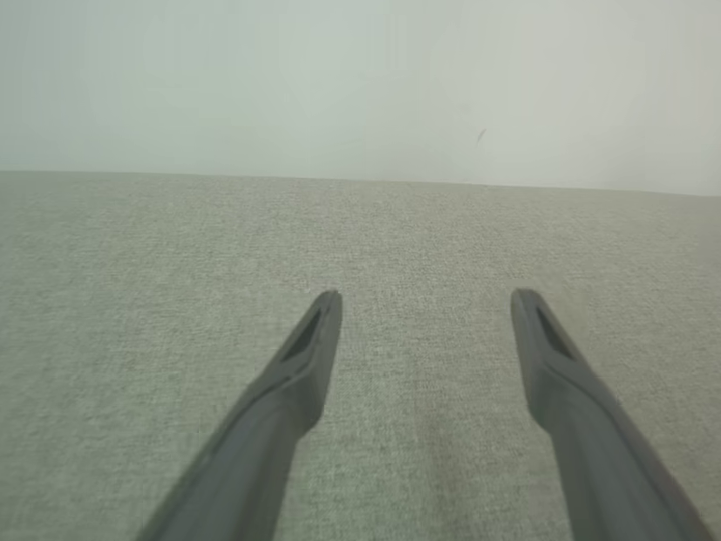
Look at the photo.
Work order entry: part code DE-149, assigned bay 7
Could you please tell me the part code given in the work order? DE-149
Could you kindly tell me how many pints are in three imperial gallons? There are 24 imperial pints in three imperial gallons.
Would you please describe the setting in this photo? It shows a bare, greyish-green textured surface with a plain pale wall behind it.
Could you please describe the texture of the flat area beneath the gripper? Fine, speckled, fabric-like texture
Along the viewing direction, how far away is the pale wall at (x=387, y=62), in centimeters? about 46.5 cm
Distance to pixel (x=318, y=70) exceeds distance to pixel (x=36, y=226) by how much, in centimeters? about 21.3 cm
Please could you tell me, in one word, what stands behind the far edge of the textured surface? Wall
What distance separates pixel (x=200, y=282) from the pale wall at (x=387, y=62), in centimeters? about 36.0 cm
Tell me the distance between the camera and pixel (x=644, y=384). Measure in centimeters. about 16.4 cm
